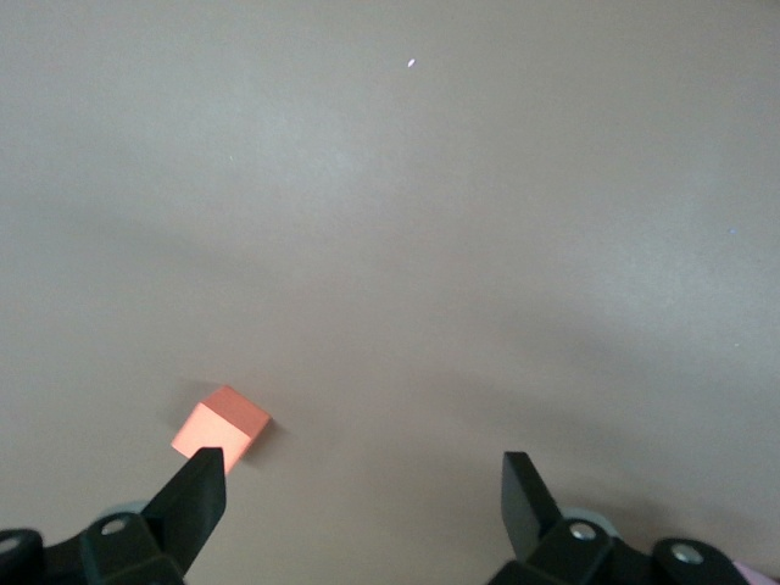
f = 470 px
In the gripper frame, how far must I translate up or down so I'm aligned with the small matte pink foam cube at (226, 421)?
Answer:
down: 9.0 cm
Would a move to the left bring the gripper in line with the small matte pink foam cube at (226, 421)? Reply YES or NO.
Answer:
YES
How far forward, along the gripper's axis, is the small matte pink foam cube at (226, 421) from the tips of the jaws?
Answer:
30.6 cm
